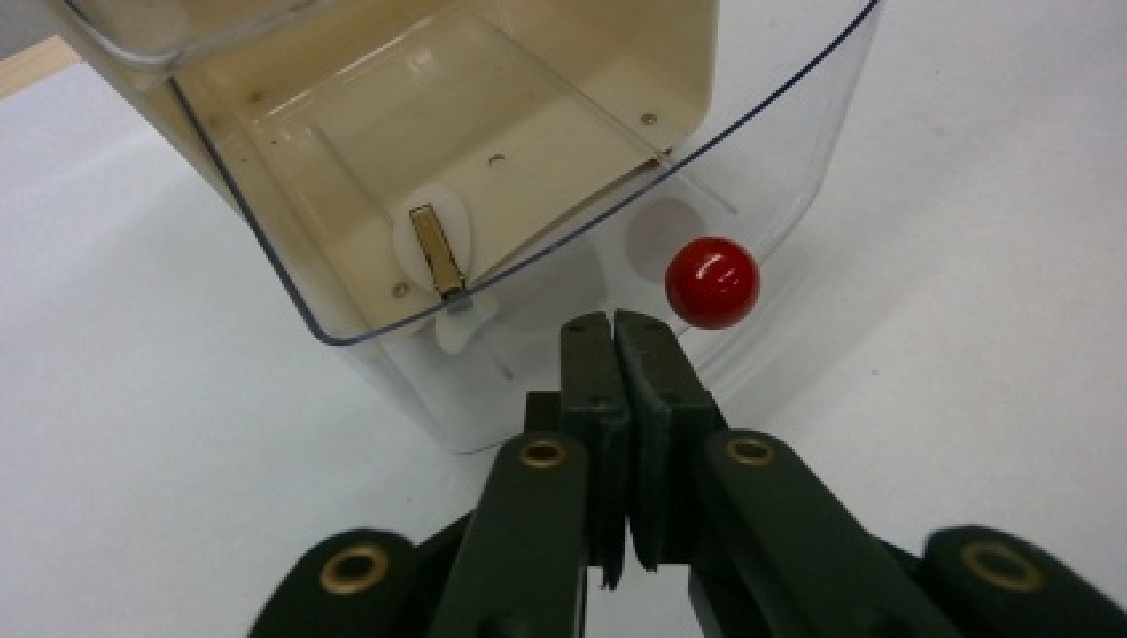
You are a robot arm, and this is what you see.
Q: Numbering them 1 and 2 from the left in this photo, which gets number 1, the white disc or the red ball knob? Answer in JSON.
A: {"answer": "the white disc"}
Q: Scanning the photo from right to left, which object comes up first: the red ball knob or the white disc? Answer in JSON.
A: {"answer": "the red ball knob"}
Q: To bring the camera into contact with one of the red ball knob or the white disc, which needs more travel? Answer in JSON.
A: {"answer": "the white disc"}
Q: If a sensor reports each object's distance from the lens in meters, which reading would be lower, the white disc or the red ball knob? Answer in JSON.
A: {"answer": "the red ball knob"}
